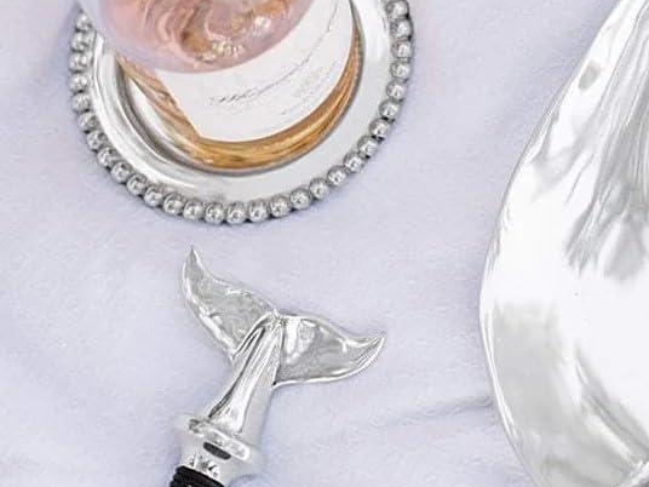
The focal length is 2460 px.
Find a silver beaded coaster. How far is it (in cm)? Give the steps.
Pixel: (266, 187)
Opposite edges: (98, 164), (411, 59)
Size in the image = √((411 - 98)² + (164 - 59)²) = 330 px
Actual size ≈ 13.4 cm
Distance from the camera = focal length · actual size / size in the image = 2460 · 13.4 / 330 = 99.9 cm
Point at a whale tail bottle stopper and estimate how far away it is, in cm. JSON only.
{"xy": [241, 397], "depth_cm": 96.7}
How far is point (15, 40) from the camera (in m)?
1.010
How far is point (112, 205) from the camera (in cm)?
99.9
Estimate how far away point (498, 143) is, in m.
1.013
